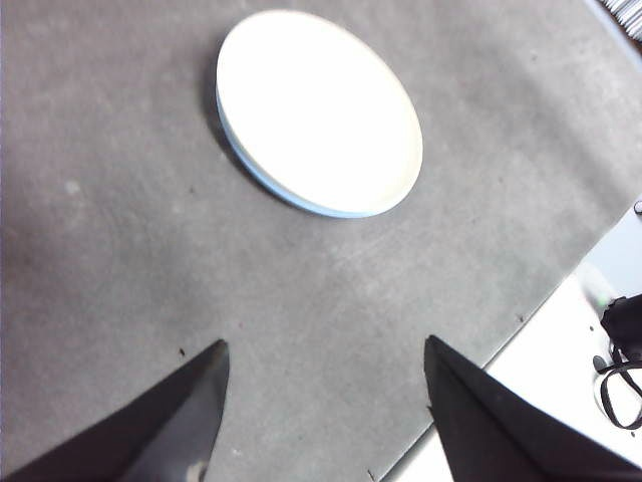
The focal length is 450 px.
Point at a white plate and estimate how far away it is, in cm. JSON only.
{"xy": [319, 111], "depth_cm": 44.8}
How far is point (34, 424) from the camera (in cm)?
25.7
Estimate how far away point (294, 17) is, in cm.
45.1
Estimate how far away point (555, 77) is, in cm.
68.0
